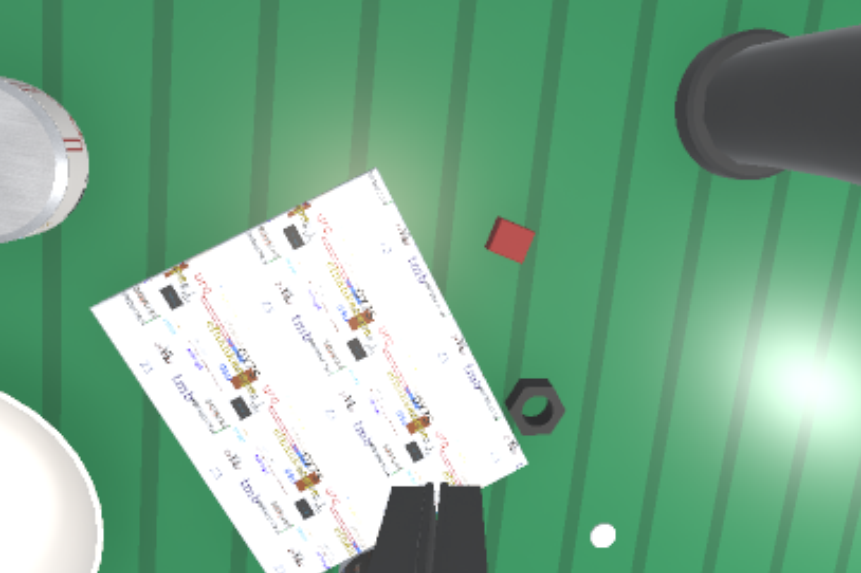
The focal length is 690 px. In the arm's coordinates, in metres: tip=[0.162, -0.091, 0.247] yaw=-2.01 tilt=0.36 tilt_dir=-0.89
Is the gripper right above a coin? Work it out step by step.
Coin: at (603, 535)
Where the gripper would land: (396, 249)
Error right in the image: about 0.138 m
Error up in the image: about -0.208 m
Image right, in the arm's axes = (cos(yaw), sin(yaw)) = (cos(-2.01), sin(-2.01)) = (-0.425, -0.905)
Image up, in the arm's axes = (-sin(yaw), cos(yaw)) = (0.905, -0.425)
Move = error right * image right + error up * image up = 0.138 * (-0.425, -0.905) + (-0.208) * (0.905, -0.425) = (-0.247, -0.036) m
Target = tip + move = (0.162, -0.091) + (-0.247, -0.036) = (-0.085, -0.127) m
Length of the move = sqrt((-0.247)^2 + (-0.036)^2) = 0.250 m
Lined up (within 0.02 m)? 0.250 >= 0.02, so no
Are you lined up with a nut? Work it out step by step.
Nut: at (544, 417)
Where the gripper would land: (396, 249)
Error right in the image: about 0.092 m
Error up in the image: about -0.115 m
Image right, in the arm's axes = (cos(yaw), sin(yaw)) = (cos(-2.01), sin(-2.01)) = (-0.425, -0.905)
Image up, in the arm's axes = (-sin(yaw), cos(yaw)) = (0.905, -0.425)
Move = error right * image right + error up * image up = 0.092 * (-0.425, -0.905) + (-0.115) * (0.905, -0.425) = (-0.143, -0.034) m
Target = tip + move = (0.162, -0.091) + (-0.143, -0.034) = (0.019, -0.125) m
Length of the move = sqrt((-0.143)^2 + (-0.034)^2) = 0.147 m
Lined up (within 0.02 m)? 0.147 >= 0.02, so no
